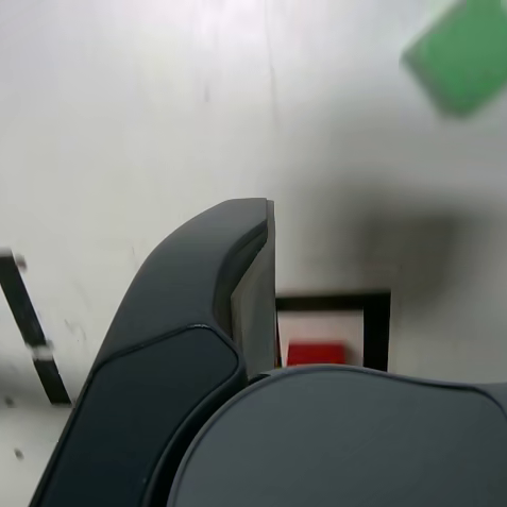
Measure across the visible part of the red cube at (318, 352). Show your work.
Physical span ≈ 4.2 cm
Edges: (287, 354), (346, 352)
Apparent span = √((346 - 287)² + (354 - 352)²) = 59 px
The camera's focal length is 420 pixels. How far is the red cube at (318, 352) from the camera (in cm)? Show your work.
Distance from the camera = focal length · physical span / apparent span = 420 · 4.2 / 59 = 29.9 cm
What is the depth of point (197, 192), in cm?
26.7
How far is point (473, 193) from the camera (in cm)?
24.7
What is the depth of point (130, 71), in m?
0.240
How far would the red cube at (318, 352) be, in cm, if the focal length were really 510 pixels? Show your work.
Distance from the camera = focal length · physical span / apparent span = 510 · 4.2 / 59 = 36.3 cm
